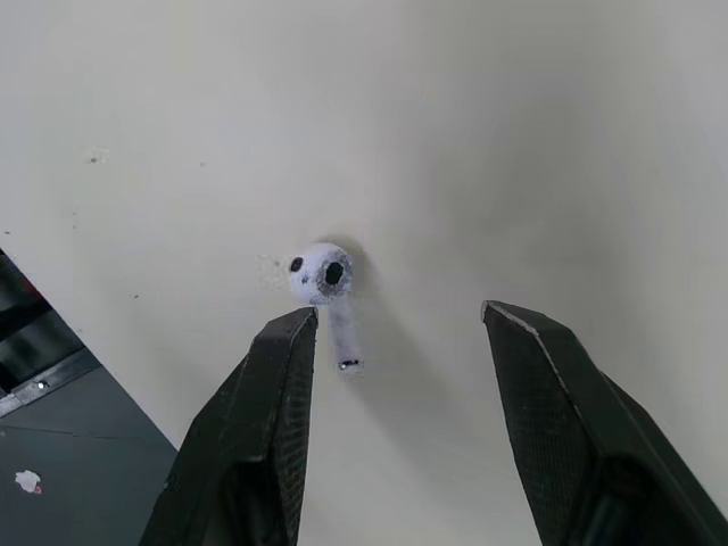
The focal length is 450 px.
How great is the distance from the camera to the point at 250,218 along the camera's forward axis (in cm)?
11.2

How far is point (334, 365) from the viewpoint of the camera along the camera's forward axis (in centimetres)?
12.1

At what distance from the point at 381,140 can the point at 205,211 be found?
4.8 cm

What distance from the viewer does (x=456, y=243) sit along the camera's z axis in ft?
0.358

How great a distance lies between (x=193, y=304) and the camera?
0.125 m

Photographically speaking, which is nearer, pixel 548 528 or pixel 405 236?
pixel 548 528

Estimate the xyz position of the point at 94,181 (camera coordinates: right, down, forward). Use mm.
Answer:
(-71, -24, 117)

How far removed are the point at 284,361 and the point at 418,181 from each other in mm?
55

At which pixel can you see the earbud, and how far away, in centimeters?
(330, 299), 11.3 centimeters

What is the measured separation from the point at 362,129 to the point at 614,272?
0.069 meters

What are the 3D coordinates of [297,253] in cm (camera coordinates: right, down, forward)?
(-1.7, -0.5, 11.4)

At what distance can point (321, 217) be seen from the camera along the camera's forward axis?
4.32 inches

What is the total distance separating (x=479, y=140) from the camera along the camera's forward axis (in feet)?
0.334

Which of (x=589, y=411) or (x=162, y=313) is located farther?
(x=162, y=313)

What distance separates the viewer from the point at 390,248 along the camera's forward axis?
0.110 metres

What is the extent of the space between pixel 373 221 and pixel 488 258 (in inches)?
1.16

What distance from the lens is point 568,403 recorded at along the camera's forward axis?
0.064 meters
